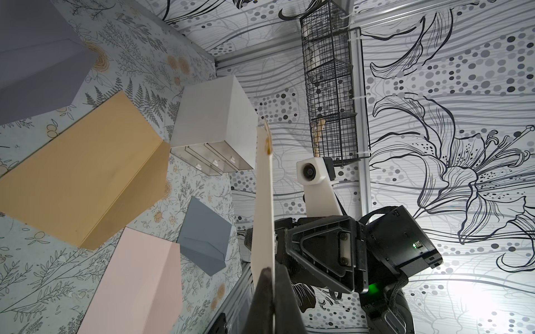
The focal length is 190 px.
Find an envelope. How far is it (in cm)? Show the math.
Position in the image: (205, 231)
Endpoints: (188, 258), (220, 216)
Size in pixels = √((220 − 188)² + (258 − 216)²) = 53 px
Real size ≈ 14.5 cm
Distance from the camera = focal length × real size ÷ size in pixels = 190 × 14.5 ÷ 53 = 52.0 cm
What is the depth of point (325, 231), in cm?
17.5
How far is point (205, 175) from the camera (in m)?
0.540
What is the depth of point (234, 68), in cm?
68.4
